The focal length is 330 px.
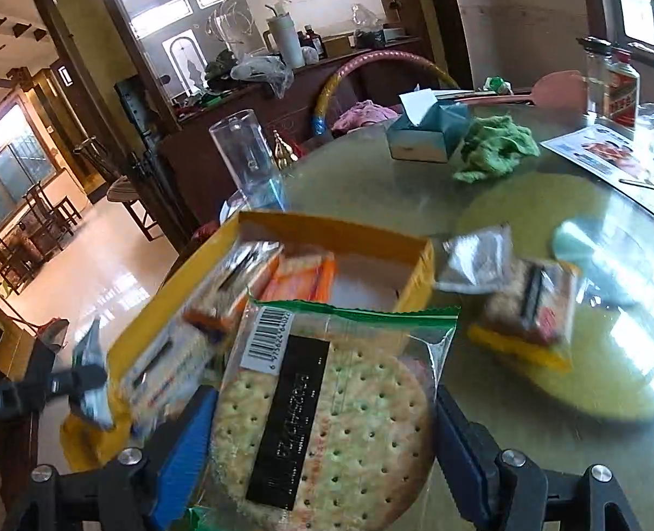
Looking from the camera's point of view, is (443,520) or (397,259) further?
(397,259)

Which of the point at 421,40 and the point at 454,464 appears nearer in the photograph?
the point at 454,464

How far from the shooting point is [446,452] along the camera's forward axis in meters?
0.08

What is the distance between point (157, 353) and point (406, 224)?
0.939 ft

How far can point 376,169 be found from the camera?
18.01 inches

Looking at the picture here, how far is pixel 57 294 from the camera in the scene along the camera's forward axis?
239.8 cm

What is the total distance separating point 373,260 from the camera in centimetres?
29.3

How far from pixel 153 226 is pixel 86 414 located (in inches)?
104.84

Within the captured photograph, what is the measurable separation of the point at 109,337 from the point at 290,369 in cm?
206.1

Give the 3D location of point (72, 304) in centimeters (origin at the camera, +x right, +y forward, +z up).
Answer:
(-208.1, 213.3, -25.0)

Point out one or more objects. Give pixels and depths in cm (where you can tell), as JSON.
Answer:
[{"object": "orange-yellow packet", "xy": [529, 310], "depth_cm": 20.7}, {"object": "round cracker packet", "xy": [328, 424], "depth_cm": 9.0}, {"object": "round glass-topped table", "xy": [594, 436]}, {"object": "tissue box", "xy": [427, 133], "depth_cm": 39.9}, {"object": "tall clear tumbler", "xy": [247, 160]}, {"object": "silver packet", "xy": [476, 259], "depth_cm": 25.8}]

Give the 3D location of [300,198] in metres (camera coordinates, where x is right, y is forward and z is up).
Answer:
(-0.037, 0.462, 0.095)

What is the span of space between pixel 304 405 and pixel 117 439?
0.738 feet

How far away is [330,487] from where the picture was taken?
7.9 cm

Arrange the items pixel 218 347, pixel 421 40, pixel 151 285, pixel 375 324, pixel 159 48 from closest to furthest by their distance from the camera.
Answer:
pixel 375 324
pixel 218 347
pixel 159 48
pixel 421 40
pixel 151 285

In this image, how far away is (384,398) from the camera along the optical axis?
96 mm

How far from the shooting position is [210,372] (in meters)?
0.25

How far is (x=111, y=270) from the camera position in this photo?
2.26 m
